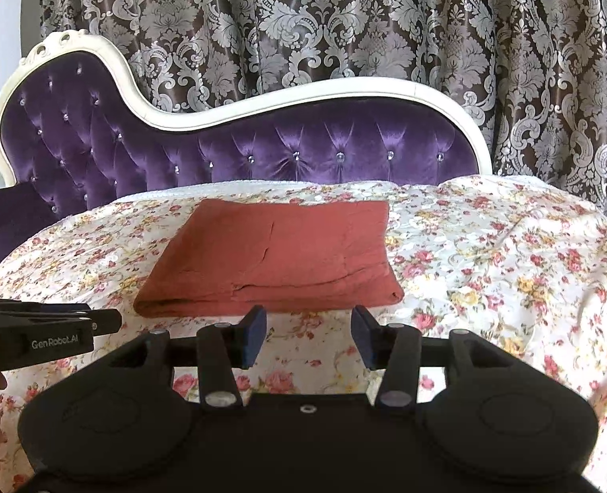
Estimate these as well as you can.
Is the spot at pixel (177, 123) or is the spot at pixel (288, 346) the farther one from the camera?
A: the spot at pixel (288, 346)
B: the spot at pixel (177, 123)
B

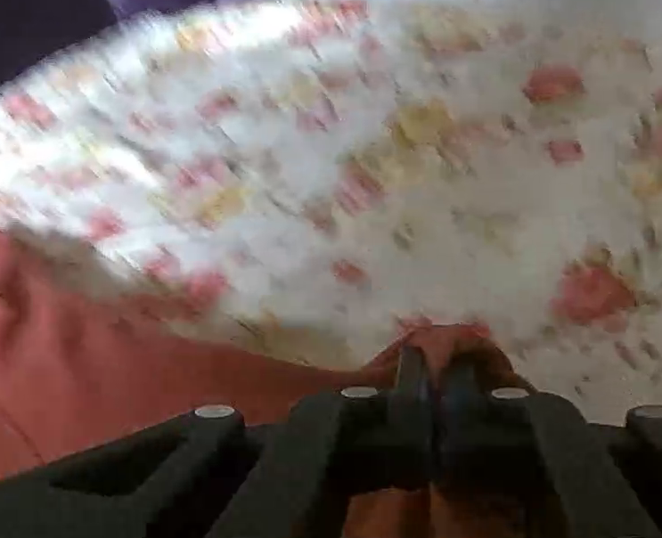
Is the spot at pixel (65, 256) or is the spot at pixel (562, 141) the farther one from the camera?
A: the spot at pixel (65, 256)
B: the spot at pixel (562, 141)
A

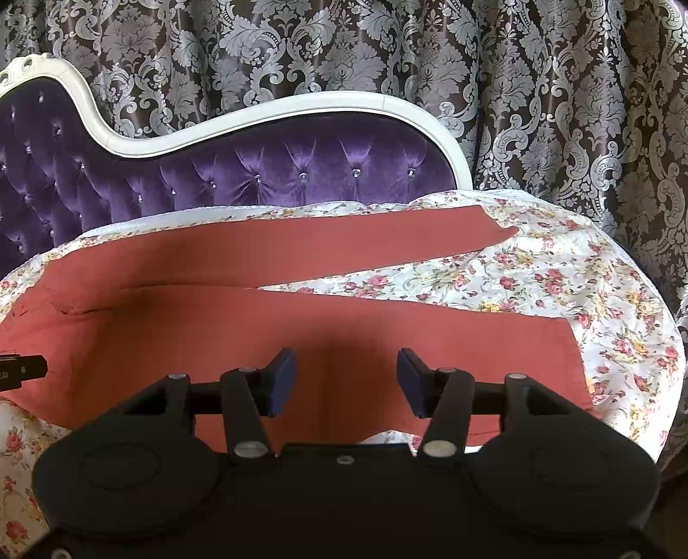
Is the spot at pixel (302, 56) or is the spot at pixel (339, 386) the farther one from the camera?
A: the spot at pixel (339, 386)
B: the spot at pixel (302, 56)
B

